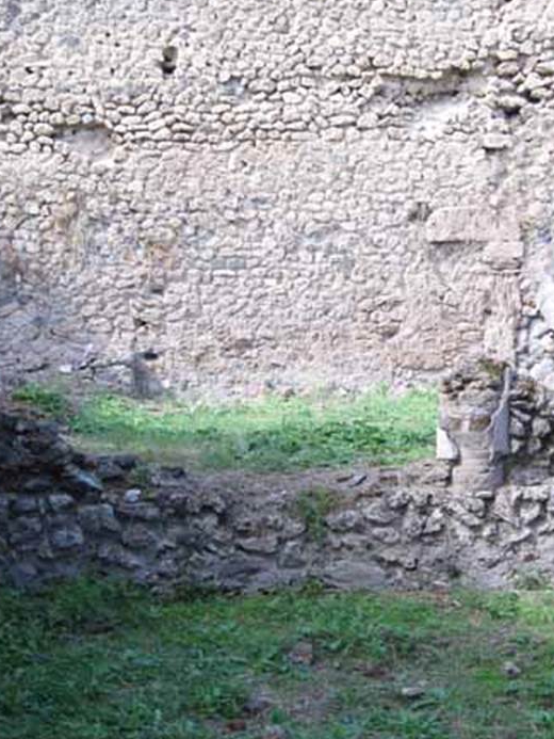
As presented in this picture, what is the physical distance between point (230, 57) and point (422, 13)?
2011 mm

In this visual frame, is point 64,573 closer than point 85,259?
Yes

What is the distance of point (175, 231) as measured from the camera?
542 inches

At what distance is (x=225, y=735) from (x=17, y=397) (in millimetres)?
7228

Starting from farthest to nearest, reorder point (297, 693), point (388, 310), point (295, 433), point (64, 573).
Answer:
point (388, 310) > point (295, 433) > point (64, 573) > point (297, 693)

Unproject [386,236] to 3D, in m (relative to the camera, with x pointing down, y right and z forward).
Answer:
(-1.37, 1.12, 13.74)

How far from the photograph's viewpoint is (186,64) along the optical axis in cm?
1375

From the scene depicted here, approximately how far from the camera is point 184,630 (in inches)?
253

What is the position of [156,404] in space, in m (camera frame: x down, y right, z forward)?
(0.35, -1.19, 13.08)

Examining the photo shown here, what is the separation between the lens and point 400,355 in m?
13.7

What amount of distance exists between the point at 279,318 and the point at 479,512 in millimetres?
6357

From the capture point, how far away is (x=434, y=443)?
9.64 m

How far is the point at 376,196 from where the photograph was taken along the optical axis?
13.7 metres

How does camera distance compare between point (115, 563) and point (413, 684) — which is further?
point (115, 563)

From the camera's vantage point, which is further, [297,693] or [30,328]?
[30,328]

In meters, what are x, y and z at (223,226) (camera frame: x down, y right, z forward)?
(-1.48, -0.56, 13.78)

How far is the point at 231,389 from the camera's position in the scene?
13.6 m

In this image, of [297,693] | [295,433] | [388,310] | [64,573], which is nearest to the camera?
[297,693]

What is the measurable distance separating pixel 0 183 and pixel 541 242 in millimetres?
5607

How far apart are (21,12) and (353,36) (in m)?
3.47

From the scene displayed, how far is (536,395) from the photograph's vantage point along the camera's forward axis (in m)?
8.09

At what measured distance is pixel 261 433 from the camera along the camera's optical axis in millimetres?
10067

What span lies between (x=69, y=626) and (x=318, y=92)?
27.6 feet
